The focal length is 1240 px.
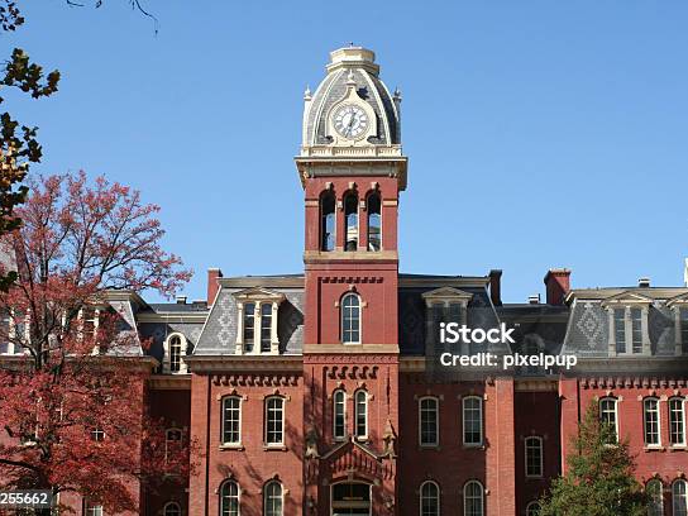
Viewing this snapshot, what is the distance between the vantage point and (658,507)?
150 ft

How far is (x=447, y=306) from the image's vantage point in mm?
48746

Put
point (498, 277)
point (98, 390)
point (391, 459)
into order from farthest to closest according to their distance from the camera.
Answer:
point (498, 277) > point (391, 459) > point (98, 390)

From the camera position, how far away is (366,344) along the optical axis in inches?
1834

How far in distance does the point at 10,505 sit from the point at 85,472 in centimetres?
224

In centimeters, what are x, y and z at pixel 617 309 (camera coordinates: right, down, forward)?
(1066, 199, 4822)

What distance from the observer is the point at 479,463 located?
4708cm

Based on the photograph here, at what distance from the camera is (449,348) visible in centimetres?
4800

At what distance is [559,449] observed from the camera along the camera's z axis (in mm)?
48550

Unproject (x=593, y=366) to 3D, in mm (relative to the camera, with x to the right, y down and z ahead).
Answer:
(9528, 4125, 47258)

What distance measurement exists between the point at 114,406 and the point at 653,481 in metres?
20.7

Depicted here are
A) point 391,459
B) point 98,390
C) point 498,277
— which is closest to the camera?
point 98,390

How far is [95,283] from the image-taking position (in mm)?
37351

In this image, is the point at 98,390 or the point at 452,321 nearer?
the point at 98,390

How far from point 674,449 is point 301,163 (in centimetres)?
1766

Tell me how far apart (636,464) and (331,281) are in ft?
43.1

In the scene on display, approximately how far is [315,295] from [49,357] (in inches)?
468

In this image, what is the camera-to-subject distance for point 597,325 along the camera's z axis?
48.5 metres

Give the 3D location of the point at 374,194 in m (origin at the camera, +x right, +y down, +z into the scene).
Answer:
(1.19, -2.45, 47.65)

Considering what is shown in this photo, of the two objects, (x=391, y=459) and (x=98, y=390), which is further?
(x=391, y=459)

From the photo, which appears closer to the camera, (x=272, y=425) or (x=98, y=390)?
(x=98, y=390)

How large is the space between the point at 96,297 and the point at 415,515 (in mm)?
15908

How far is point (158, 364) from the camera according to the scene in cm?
4973
